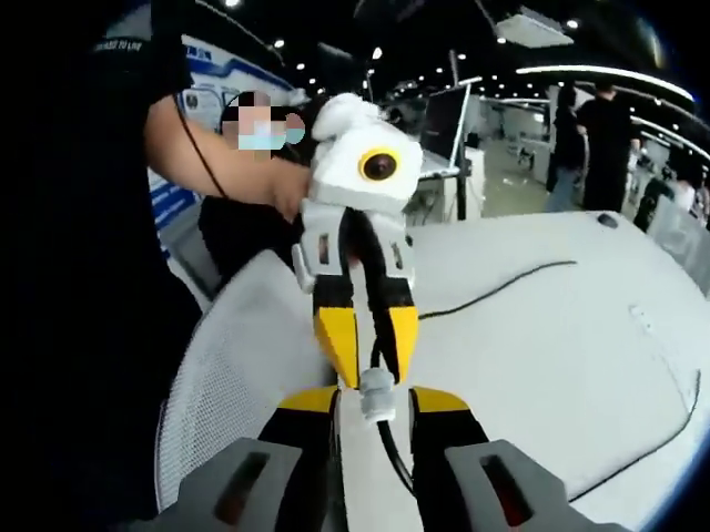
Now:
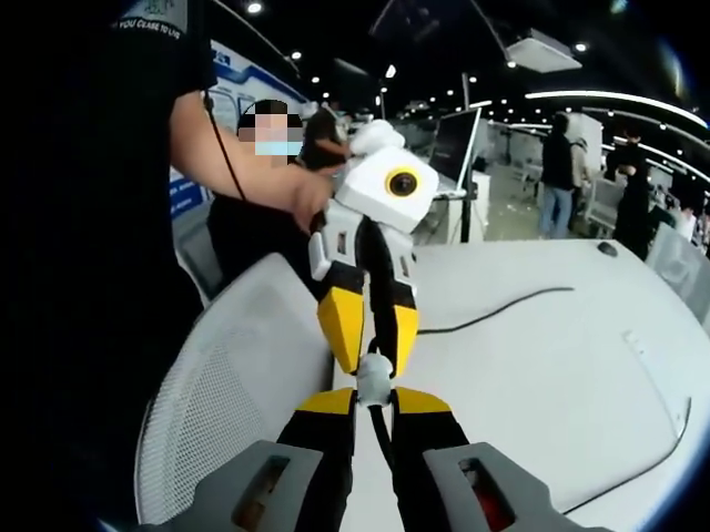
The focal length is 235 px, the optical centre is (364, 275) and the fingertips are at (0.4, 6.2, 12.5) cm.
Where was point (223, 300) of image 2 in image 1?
[219, 304]
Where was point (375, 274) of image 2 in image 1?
[368, 267]
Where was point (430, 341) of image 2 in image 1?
[432, 325]
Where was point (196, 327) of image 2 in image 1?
[196, 334]
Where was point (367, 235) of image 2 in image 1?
[353, 227]
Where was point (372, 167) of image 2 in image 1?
[343, 153]
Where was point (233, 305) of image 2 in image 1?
[230, 307]
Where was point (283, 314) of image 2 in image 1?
[279, 309]
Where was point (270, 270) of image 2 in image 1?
[262, 268]
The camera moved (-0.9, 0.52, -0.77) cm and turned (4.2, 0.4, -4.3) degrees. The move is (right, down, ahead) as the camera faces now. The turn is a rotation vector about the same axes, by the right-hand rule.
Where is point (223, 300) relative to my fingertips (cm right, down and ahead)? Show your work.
Same point in image 1: (219, 304)
Lens distortion: too large to triangulate
Estimated depth ≈ 24.3 cm
Right of the camera ≈ -16.7 cm
Down from the camera ≈ 3.0 cm
Offset = (right, down, depth) - fingertips = (-16.7, 3.0, 24.3) - (0.4, 6.2, 12.5) = (-17.1, -3.2, 11.8) cm
If I closed now, would that point be between the fingertips? no
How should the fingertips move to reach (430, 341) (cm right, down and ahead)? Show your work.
Same point in image 1: (432, 325)
Lens distortion: small
Without the rotation = (432, 325) rotated by (-4.2, -0.4, 4.3) degrees = (427, 348)
Disparity in y = 348 - 341 = 7 px, too small to triangulate
Estimated depth ≈ 34.8 cm
Right of the camera ≈ 10.4 cm
Down from the camera ≈ 10.4 cm
Offset = (right, down, depth) - fingertips = (10.4, 10.4, 34.8) - (0.4, 6.2, 12.5) = (10.0, 4.2, 22.3) cm
If I closed now, would that point be between the fingertips? no
